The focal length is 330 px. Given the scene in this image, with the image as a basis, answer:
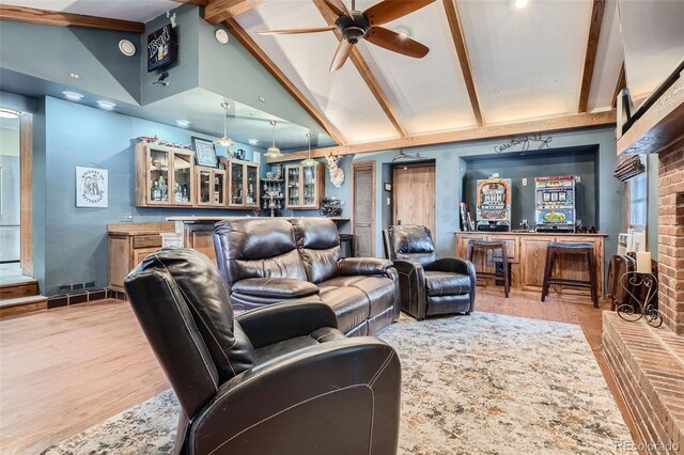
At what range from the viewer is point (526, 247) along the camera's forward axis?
16.1ft

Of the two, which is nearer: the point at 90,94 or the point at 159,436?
the point at 159,436

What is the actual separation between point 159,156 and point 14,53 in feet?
6.45

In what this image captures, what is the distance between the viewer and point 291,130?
19.8 feet

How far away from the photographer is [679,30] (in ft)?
5.36

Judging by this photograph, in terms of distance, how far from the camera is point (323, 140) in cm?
671

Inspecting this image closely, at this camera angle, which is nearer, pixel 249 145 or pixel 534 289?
pixel 534 289

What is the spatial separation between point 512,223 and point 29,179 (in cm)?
713

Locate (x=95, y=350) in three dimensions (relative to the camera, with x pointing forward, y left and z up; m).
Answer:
(2.72, 2.01, -1.01)

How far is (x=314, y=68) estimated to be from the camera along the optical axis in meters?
5.02

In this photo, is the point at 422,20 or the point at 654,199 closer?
the point at 654,199

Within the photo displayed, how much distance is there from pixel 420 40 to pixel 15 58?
14.9 ft

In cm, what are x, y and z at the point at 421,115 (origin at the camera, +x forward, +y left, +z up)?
(555, -132, 186)

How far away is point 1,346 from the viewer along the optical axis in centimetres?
281

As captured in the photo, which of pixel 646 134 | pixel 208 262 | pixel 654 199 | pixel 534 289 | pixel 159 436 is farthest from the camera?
pixel 534 289

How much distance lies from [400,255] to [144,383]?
2778mm

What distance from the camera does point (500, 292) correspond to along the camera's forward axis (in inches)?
197

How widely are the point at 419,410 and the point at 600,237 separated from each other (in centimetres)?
401

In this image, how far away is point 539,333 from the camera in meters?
3.08

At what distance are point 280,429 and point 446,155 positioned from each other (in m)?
5.43

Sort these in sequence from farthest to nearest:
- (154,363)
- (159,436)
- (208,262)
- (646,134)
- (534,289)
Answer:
(534,289)
(154,363)
(646,134)
(159,436)
(208,262)

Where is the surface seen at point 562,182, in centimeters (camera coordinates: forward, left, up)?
(477, -315, 65)

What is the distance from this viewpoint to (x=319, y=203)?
703 centimetres
